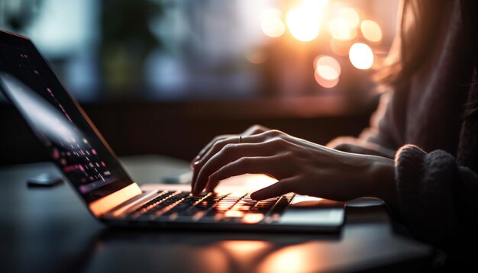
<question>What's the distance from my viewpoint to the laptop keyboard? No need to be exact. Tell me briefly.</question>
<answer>Relative to the camera, the laptop keyboard sits at a depth of 603 millimetres.</answer>
